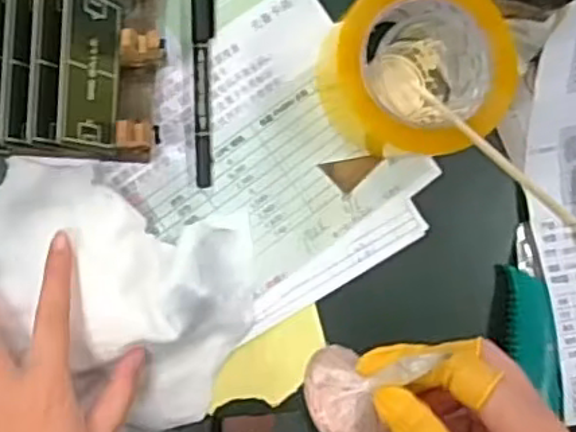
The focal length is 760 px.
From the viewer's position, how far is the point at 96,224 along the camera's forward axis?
1.432 ft

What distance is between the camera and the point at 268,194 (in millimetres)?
493

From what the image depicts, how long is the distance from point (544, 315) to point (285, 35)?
24.7cm

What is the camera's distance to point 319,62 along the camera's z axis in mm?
499

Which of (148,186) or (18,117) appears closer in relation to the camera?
(18,117)

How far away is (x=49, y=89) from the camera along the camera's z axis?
0.364 metres

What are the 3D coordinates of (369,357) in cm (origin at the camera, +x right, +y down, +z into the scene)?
(3.8, 6.7, 38.0)

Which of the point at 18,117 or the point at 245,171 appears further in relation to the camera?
the point at 245,171

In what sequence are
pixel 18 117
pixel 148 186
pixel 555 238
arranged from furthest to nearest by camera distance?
pixel 555 238
pixel 148 186
pixel 18 117

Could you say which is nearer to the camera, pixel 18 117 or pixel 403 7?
pixel 18 117

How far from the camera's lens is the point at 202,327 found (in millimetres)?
462

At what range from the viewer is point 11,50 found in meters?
0.356

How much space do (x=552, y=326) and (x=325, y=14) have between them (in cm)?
24.9

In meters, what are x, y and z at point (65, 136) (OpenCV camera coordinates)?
(-0.111, -0.039, 0.365)

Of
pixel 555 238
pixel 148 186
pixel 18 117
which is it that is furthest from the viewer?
pixel 555 238

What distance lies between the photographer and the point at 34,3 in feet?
1.175

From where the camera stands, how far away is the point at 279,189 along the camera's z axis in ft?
1.624

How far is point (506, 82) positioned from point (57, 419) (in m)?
0.317

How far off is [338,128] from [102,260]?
6.96 inches

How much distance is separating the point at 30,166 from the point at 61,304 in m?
0.104

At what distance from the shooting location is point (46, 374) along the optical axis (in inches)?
15.52

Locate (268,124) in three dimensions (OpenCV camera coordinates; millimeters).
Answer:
(-13, -60, 495)

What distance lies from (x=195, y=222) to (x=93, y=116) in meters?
0.119
